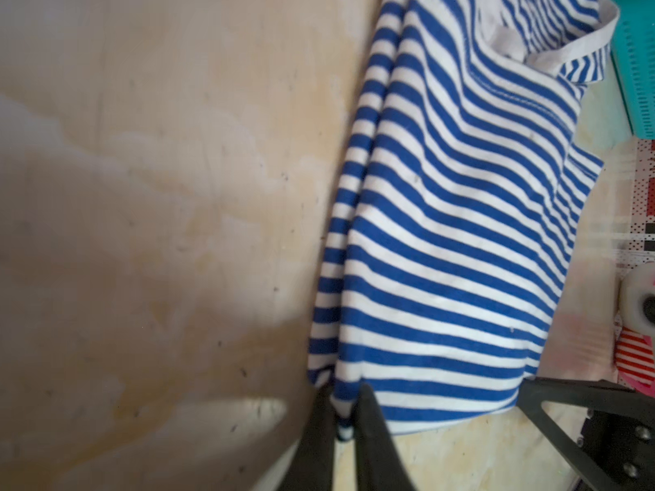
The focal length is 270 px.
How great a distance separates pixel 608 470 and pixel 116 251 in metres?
0.271

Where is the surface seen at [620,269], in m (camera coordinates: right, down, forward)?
(0.509, 0.039, 0.451)

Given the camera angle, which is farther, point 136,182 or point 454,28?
point 454,28

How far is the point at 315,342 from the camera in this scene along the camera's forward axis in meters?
0.094

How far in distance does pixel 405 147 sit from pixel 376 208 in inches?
0.92

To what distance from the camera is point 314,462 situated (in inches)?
2.47

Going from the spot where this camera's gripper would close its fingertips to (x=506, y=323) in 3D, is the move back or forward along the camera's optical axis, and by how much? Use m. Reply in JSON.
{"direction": "forward", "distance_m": 0.050}

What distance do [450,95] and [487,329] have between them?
105 millimetres

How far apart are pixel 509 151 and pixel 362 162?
82mm

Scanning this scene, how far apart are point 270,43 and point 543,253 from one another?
19.0cm

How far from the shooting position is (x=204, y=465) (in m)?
0.077

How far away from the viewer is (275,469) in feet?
0.295

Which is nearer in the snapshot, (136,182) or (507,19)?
(136,182)

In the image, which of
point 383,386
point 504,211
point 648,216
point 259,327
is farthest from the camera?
point 648,216

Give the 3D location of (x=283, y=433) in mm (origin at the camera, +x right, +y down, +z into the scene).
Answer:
(-14, 57, 91)

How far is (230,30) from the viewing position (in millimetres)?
73

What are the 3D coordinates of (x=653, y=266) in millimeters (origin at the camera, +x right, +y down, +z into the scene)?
(507, 31, 402)

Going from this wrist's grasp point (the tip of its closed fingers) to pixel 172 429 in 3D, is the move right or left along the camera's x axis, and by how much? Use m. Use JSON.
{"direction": "left", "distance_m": 0.044}

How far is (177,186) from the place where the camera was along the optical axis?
2.70 inches

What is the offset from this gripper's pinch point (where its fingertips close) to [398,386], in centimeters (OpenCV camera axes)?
(2.4, 0.4, 1.5)

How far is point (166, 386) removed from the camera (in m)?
0.071

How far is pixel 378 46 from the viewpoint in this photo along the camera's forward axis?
0.094 metres

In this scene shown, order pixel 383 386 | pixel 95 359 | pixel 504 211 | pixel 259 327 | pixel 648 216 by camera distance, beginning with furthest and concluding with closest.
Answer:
1. pixel 648 216
2. pixel 504 211
3. pixel 383 386
4. pixel 259 327
5. pixel 95 359

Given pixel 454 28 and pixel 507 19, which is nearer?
pixel 454 28

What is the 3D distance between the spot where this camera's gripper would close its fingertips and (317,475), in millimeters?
37

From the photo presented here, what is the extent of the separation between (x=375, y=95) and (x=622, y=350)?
2.021 feet

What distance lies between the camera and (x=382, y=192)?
0.313ft
